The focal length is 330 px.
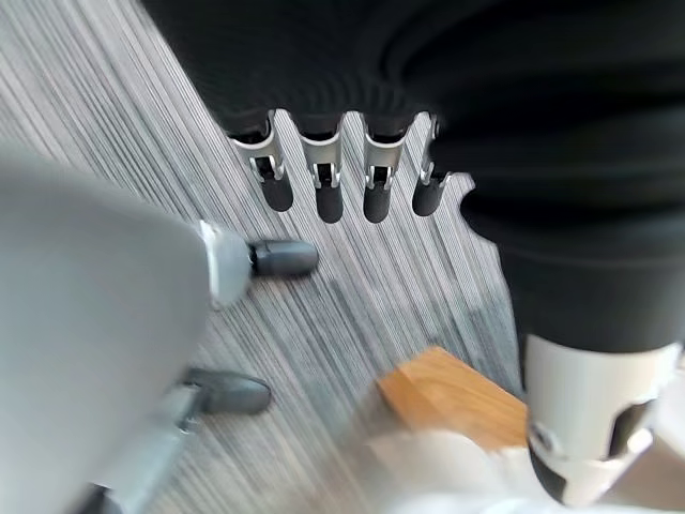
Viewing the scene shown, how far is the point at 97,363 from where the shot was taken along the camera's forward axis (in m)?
0.131

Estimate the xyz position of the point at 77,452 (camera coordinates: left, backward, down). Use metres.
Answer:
(0.107, -0.131, 0.069)

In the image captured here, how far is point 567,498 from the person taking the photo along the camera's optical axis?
0.297ft

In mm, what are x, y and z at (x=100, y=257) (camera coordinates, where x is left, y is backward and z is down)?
(93, -125, -7)

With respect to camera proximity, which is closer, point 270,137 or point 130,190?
point 270,137

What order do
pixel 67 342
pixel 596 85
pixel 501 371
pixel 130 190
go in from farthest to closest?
pixel 501 371, pixel 130 190, pixel 67 342, pixel 596 85

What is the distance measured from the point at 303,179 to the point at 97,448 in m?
0.424

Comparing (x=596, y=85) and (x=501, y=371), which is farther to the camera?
(x=501, y=371)

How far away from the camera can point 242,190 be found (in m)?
0.486

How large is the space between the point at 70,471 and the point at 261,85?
15.7 cm

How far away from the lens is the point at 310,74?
6.7 centimetres

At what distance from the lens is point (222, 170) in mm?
476

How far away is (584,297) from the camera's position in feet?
0.197

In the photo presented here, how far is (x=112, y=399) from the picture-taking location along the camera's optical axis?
0.474 ft

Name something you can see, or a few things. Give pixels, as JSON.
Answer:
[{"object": "wooden bed leg", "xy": [445, 396]}]

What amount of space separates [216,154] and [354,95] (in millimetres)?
461

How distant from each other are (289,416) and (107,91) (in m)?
0.528

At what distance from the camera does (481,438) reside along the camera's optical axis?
0.368 m
